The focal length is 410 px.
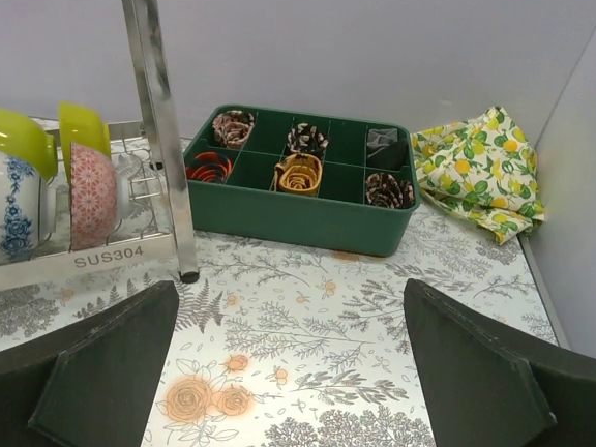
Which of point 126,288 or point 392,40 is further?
point 392,40

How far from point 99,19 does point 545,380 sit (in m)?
0.79

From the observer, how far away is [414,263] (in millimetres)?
526

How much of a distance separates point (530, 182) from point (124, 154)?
64.5 centimetres

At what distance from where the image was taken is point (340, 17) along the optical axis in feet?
2.04

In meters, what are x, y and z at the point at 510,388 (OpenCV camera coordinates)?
(0.040, 0.031, 0.075)

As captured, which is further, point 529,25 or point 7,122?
point 529,25

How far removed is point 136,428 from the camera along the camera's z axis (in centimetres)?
10.8

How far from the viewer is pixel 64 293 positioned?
1.456 ft

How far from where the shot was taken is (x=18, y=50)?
722 millimetres

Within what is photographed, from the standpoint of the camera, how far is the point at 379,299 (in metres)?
0.47

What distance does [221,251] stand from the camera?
515 millimetres

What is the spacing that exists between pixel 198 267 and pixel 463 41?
50.5cm

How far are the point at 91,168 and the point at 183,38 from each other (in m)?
0.36

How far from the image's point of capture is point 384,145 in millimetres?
608

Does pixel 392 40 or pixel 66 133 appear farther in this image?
pixel 392 40

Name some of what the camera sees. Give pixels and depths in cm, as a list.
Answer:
- green tray [293, 225]: 51.0 cm
- pink-patterned bowl [91, 196]: 39.8 cm

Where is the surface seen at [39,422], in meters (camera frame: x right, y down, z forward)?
(-0.045, 0.034, 0.068)
